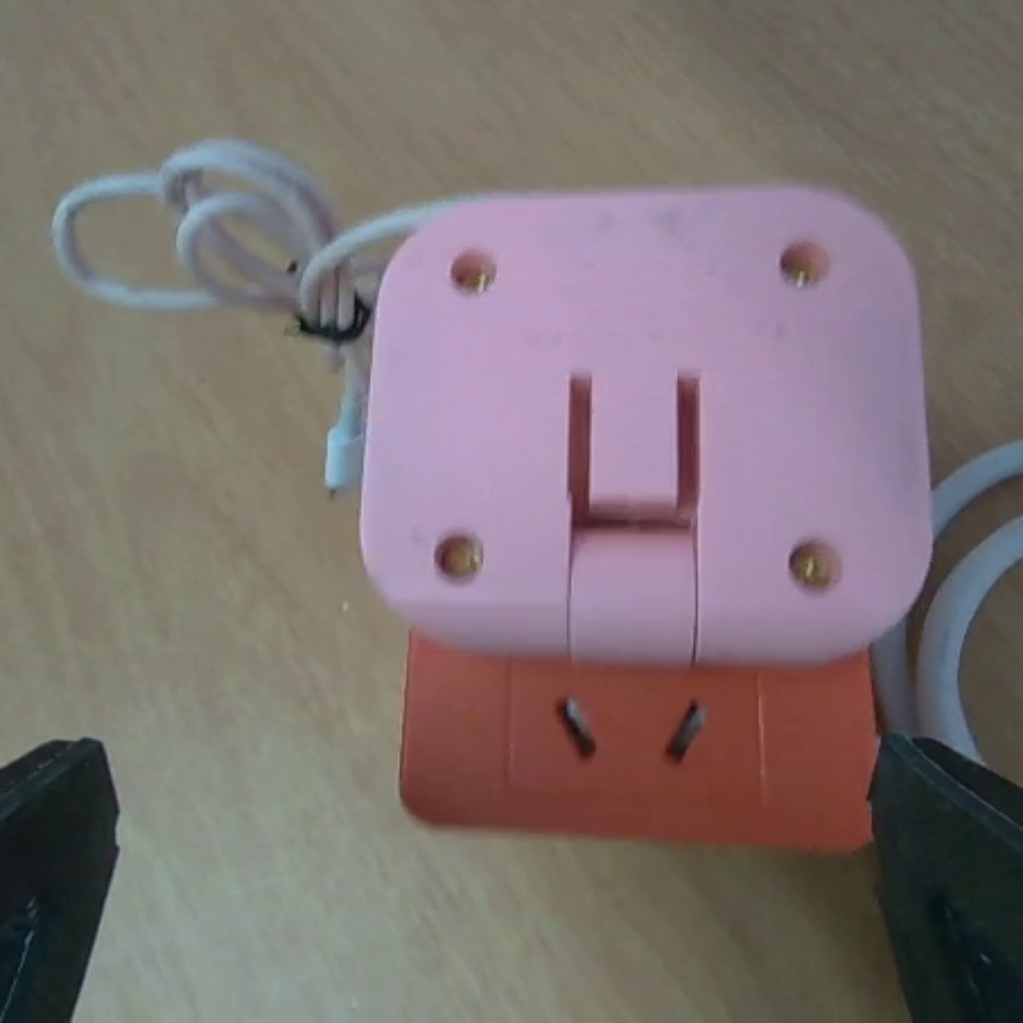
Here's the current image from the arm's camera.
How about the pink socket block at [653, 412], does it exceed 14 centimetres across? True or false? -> False
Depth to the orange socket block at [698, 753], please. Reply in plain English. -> 10.7 centimetres, roughly.
